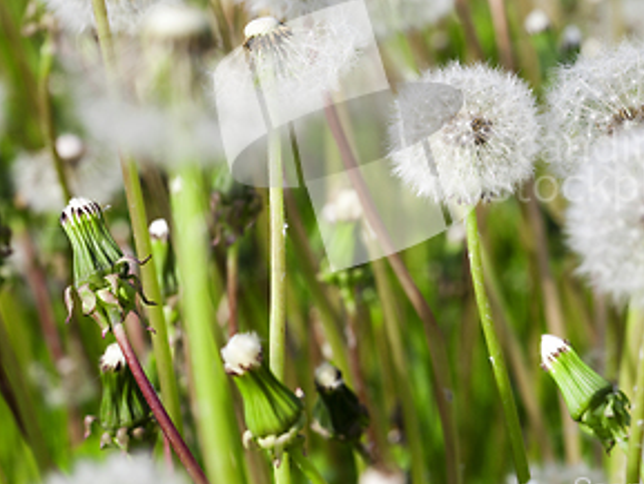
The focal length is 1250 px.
**The closed dandelion bud near x=99, y=266 — how wide is it in reality? (Unit: inches)**
0.6 in

**Work out how long the closed dandelion bud near x=99, y=266 is.
A: 2.4 in B: 1.2 in C: 0.6 in D: 4.7 in**
B

**How far is the closed dandelion bud near x=99, y=266 from me, looking through this camera?
A: 7.8 in B: 11.8 in**
B

